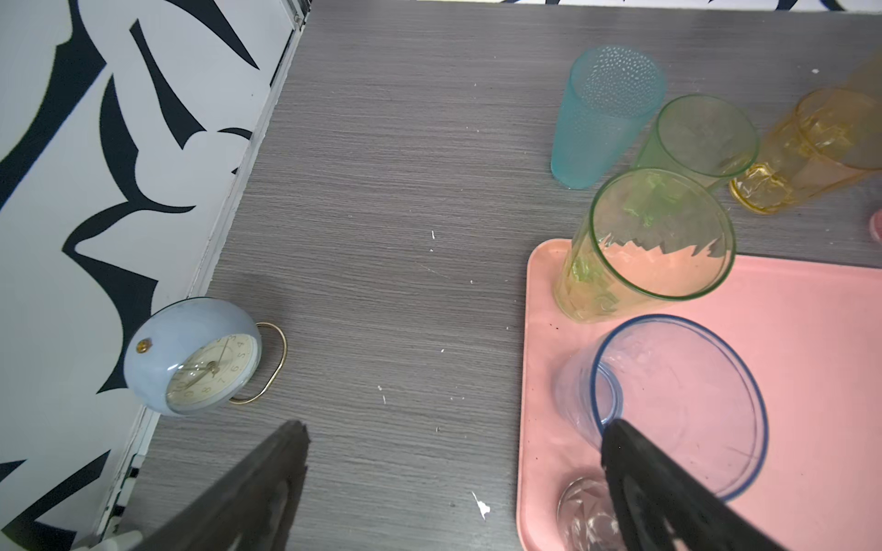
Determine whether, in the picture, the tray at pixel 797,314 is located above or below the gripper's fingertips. The tray at pixel 797,314 appears above the gripper's fingertips in the picture.
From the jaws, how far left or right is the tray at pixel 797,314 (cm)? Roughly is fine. Roughly 34 cm right for the tray at pixel 797,314.
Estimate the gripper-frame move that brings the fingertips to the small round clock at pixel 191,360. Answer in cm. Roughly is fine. In the end effector's own frame, reaching the small round clock at pixel 191,360 takes a move of 20 cm left, 8 cm down and 12 cm forward.
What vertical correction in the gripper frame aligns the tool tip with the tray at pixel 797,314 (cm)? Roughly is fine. In gripper coordinates, the vertical correction needed to align with the tray at pixel 797,314 is 9 cm down.
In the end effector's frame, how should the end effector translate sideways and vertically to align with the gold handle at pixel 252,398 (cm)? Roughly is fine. To line the gripper up with the gold handle at pixel 252,398 in its own frame, it should move 19 cm left and 16 cm down.
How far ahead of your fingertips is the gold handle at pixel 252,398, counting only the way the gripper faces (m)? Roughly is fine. I'd say 0.16 m.
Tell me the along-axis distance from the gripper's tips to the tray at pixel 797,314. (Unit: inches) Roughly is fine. Around 7 in forward.
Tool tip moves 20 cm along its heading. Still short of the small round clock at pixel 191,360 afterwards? no
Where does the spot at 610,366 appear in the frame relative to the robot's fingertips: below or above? In the frame, the spot at 610,366 is above the robot's fingertips.
